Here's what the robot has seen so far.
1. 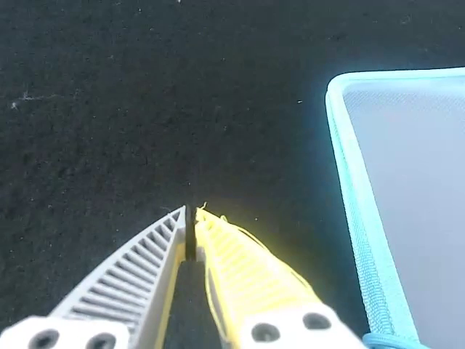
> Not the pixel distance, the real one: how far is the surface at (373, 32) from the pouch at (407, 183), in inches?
7.9
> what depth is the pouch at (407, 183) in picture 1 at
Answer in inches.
8.4
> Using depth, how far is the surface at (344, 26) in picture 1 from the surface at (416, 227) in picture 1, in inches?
9.5
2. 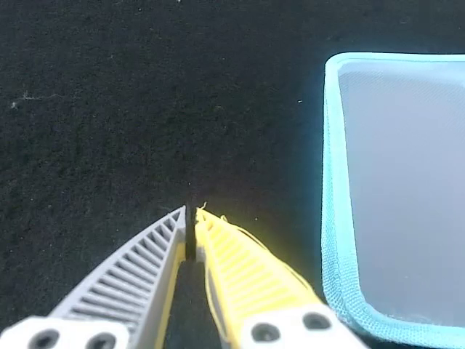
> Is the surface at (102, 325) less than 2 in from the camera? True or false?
false
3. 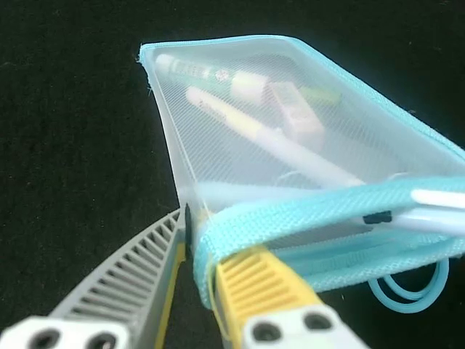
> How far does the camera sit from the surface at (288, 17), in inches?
12.1
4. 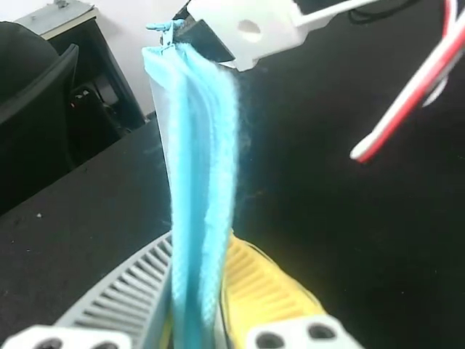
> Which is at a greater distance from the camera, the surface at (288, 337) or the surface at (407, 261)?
surface at (407, 261)
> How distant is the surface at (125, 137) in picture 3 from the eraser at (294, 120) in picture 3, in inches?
5.2
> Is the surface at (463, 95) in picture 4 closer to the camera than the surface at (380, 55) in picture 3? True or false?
false
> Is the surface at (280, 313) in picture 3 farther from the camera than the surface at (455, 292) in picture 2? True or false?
false
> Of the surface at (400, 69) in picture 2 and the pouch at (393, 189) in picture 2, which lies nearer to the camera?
pouch at (393, 189) in picture 2
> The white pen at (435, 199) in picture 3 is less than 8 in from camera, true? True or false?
true
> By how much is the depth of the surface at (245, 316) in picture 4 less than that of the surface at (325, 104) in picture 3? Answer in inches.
6.1
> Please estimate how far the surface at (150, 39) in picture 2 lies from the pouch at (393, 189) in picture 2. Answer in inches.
10.6
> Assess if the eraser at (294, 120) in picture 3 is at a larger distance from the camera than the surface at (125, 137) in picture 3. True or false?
false
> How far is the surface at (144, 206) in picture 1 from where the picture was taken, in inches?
8.8
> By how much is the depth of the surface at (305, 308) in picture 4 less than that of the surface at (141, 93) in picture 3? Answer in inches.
7.7
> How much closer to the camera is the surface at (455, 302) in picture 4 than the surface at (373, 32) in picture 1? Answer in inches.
4.6
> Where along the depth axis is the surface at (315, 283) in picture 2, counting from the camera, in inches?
7.5
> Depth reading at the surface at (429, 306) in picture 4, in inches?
8.9
